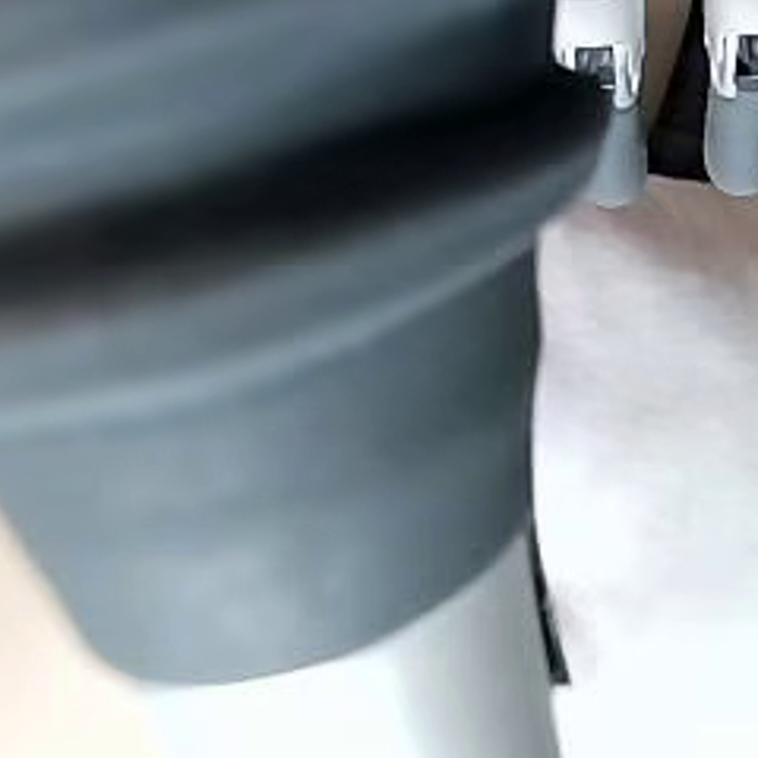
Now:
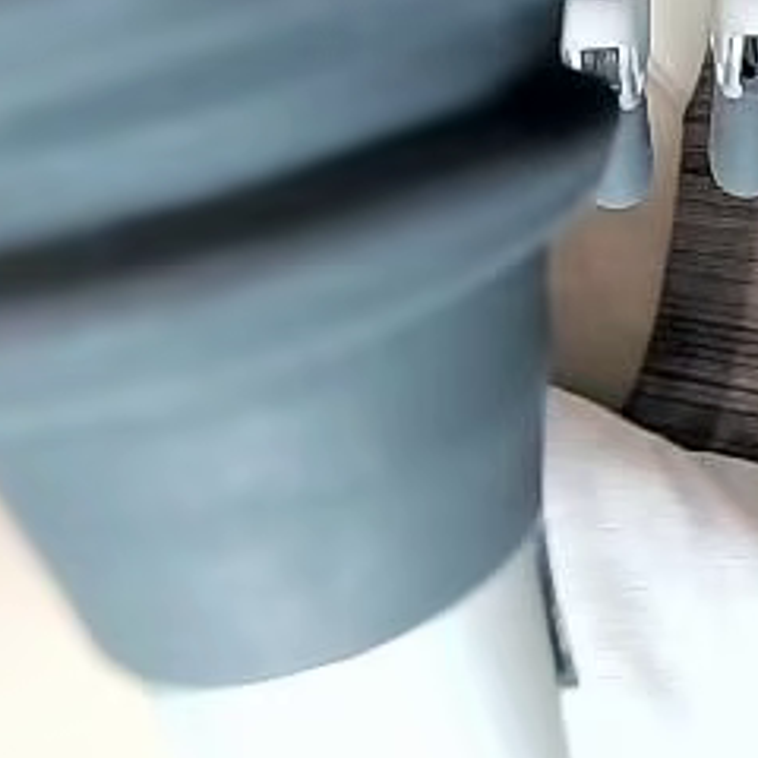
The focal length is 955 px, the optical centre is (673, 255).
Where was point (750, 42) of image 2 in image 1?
on the gripper
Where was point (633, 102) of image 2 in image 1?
on the gripper
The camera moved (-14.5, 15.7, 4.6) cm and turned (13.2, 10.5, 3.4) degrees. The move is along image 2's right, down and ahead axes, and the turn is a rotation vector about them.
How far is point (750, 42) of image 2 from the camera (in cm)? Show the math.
In image 1: it moves with the camera, so can't triangulate
Depth by eye ≈ 16.3 cm
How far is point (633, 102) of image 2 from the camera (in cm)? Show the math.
In image 1: it moves with the camera, so can't triangulate
Depth by eye ≈ 15.0 cm
